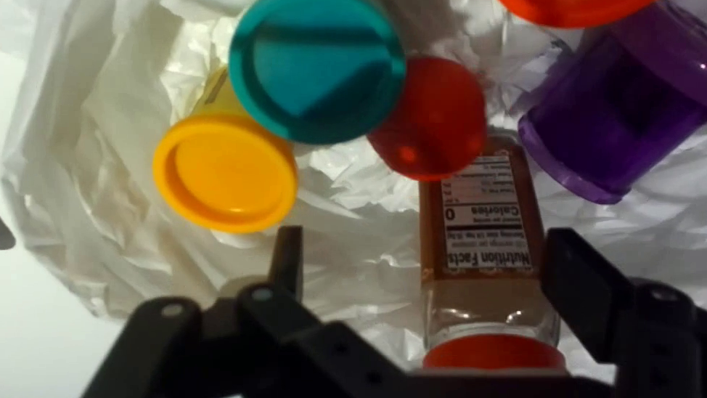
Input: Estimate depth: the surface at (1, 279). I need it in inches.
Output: Close to 13.3 in.
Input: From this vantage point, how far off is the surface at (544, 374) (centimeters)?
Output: Estimated at 10.1 cm.
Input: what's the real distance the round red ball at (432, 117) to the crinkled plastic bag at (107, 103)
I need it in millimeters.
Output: The distance is about 112 mm.
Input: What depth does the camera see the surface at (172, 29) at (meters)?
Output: About 0.190 m from the camera.
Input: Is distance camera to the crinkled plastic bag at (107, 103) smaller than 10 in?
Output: Yes.
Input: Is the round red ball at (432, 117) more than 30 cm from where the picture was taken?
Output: No.
